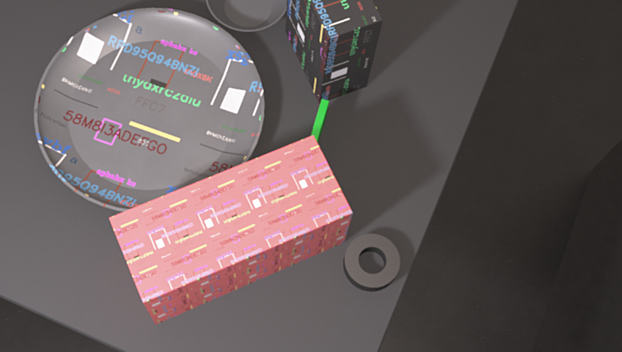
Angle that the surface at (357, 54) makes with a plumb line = 0 degrees
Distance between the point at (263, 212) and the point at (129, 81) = 28.1 cm
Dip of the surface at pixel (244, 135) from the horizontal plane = 28 degrees
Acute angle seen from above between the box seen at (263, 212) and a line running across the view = 25 degrees
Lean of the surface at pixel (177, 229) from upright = 90 degrees
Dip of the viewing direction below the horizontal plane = 68 degrees
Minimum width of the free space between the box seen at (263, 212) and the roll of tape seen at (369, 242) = 0.8 cm
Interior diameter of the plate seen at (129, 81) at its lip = 26.4 cm
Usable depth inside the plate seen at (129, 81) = 2.0 cm
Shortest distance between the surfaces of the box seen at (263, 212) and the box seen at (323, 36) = 9.1 cm
